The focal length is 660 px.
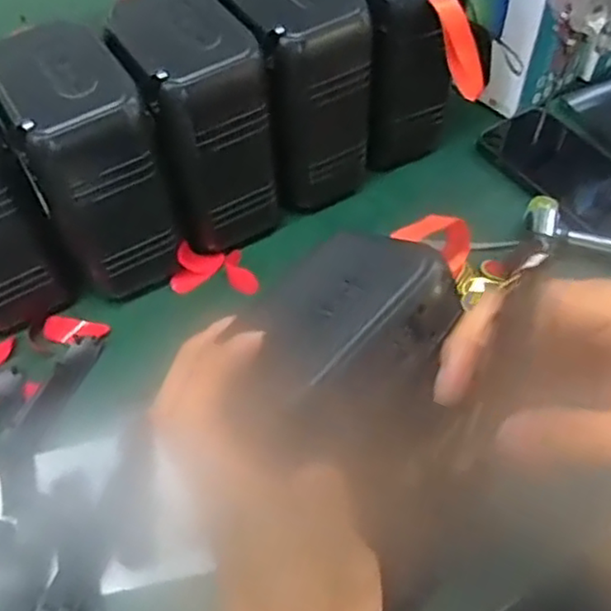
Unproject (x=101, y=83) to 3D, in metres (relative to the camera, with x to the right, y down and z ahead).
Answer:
(-0.117, -0.127, 0.374)

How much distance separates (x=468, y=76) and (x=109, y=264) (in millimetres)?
273

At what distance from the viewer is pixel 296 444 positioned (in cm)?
25.9

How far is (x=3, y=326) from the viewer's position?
0.446m

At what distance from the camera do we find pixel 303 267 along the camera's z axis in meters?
0.300

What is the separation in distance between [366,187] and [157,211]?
0.182 metres

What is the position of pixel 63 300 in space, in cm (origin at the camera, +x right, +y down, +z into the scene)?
(-16.9, -0.4, 45.6)

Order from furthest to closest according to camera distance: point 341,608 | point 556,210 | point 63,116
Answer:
point 556,210
point 63,116
point 341,608

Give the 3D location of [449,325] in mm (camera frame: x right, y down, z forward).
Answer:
(63, 9, 289)

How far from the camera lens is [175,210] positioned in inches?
17.43

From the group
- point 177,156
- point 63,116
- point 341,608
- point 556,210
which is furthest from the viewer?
point 556,210

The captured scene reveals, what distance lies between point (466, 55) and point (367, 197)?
0.129 meters

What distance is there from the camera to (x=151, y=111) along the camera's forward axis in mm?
393

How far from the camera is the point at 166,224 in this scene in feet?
1.459

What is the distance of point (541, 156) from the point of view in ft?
2.219

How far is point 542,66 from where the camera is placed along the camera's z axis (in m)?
0.550

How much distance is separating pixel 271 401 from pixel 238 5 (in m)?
0.289

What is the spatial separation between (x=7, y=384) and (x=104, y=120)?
0.608ft

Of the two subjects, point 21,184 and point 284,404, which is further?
point 21,184

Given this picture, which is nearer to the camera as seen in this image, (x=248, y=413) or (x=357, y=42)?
(x=248, y=413)

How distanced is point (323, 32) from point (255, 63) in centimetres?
4.9

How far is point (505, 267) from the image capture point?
48.3 centimetres

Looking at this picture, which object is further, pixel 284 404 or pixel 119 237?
pixel 119 237
